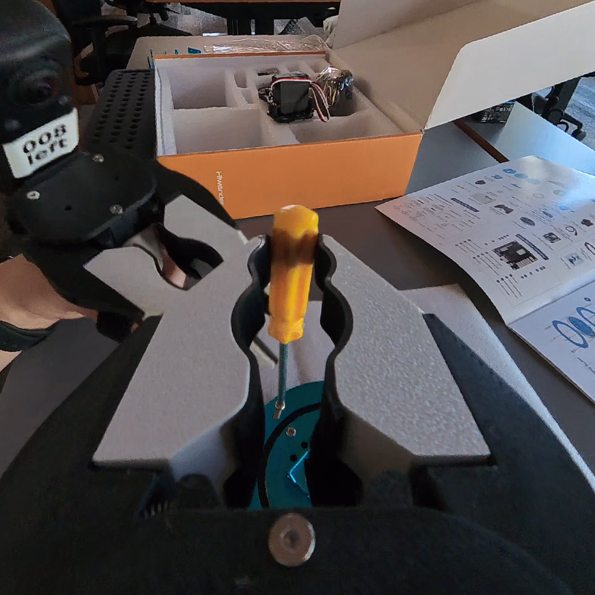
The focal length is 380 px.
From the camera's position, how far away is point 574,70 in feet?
1.37

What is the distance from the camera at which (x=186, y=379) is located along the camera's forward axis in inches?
3.12

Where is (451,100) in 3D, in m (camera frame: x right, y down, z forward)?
(0.167, -0.215, 0.401)

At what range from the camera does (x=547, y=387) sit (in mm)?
304

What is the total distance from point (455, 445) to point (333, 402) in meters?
0.02

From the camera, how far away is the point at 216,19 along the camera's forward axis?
390.6cm

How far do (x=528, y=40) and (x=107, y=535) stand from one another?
50.3cm

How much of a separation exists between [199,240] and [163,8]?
141.17 inches

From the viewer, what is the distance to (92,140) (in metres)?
0.51

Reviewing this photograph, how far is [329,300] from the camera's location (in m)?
0.10

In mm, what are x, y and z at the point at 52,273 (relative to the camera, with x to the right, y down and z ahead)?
(-115, -12, 180)

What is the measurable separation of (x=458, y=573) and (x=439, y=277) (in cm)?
35.9

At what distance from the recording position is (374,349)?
0.09 metres

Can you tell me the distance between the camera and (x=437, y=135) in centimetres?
60.9

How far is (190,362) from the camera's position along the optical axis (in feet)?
0.27

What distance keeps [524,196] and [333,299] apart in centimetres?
45.9

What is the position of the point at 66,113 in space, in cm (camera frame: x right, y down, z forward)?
(-11.3, -9.0, 18.1)
